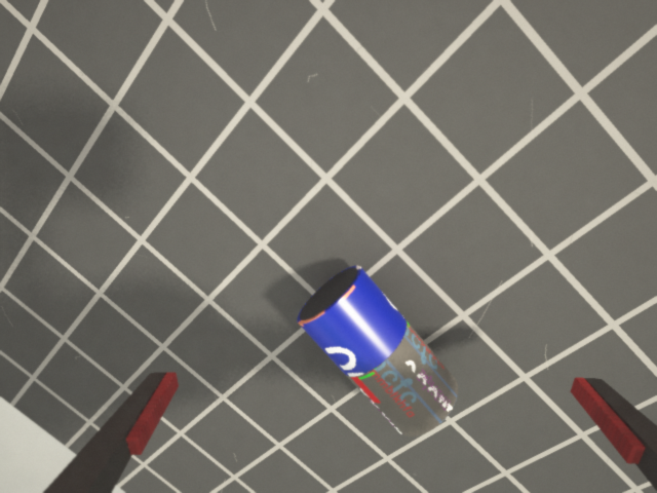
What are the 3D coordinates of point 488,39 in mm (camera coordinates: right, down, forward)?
(42, -54, 97)

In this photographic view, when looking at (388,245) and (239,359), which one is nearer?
(388,245)

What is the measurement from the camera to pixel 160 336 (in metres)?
0.148

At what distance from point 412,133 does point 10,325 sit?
18.2cm

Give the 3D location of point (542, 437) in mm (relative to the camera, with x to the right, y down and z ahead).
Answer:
(79, 70, 136)

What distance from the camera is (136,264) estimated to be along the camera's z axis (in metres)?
0.138

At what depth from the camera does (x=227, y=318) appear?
5.52 inches

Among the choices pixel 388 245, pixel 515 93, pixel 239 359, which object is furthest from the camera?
pixel 239 359

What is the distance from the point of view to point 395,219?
4.60 inches

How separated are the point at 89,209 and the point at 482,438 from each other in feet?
0.553

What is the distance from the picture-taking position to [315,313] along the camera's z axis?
106 mm

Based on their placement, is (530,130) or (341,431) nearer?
(530,130)

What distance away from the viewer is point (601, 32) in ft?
0.303

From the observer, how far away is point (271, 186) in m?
0.120

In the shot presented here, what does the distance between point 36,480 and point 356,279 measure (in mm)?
1711

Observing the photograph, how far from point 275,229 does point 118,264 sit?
0.064 metres

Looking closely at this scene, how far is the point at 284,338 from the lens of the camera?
0.456ft

